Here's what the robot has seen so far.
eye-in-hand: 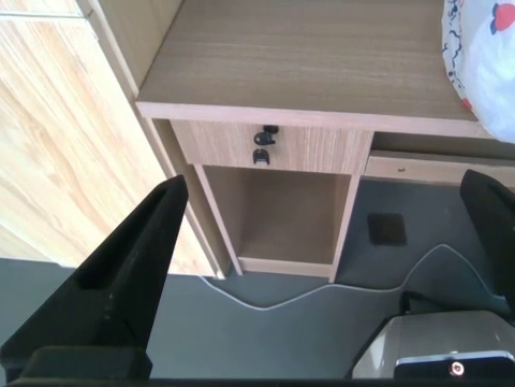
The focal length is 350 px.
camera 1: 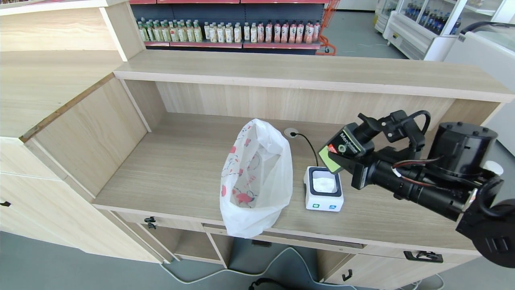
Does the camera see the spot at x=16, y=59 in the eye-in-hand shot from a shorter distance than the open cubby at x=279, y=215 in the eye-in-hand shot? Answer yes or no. Yes
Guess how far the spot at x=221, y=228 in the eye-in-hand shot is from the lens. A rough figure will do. 827 mm
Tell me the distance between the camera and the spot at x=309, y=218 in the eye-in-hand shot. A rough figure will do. 1024 mm
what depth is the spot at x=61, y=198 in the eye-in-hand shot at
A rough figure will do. 725 mm
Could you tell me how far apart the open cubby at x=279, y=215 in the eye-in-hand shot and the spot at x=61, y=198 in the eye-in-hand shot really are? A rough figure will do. 547 mm
